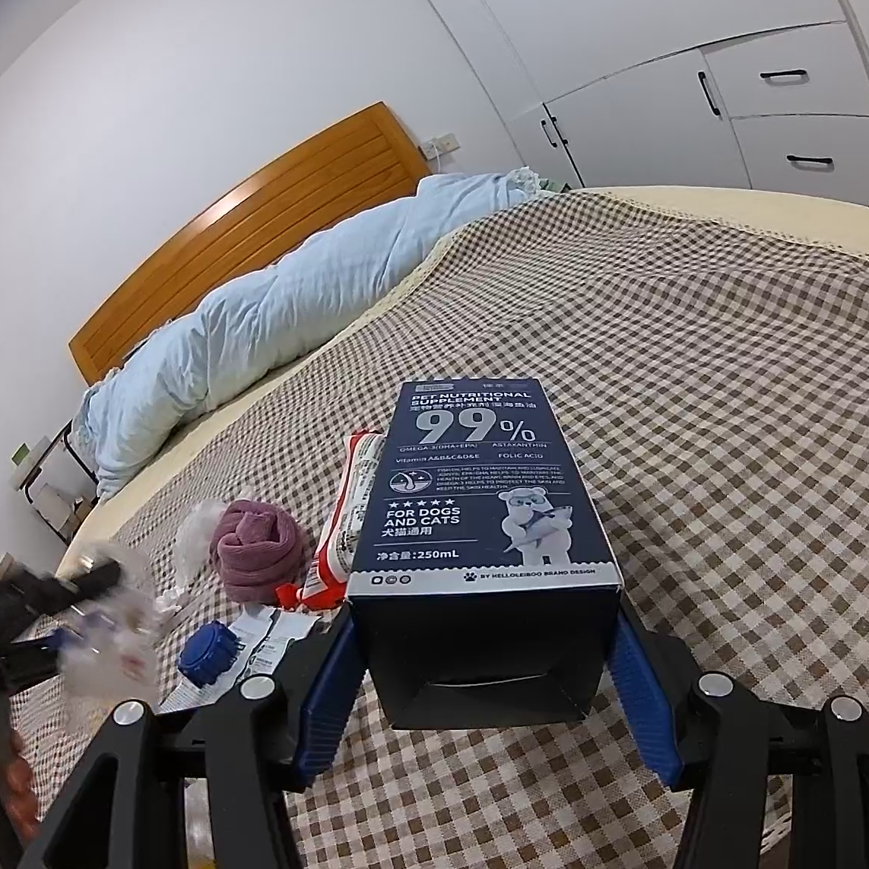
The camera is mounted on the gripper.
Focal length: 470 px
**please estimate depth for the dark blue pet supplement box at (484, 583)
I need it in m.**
0.105 meters

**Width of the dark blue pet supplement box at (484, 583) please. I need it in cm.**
6.4 centimeters

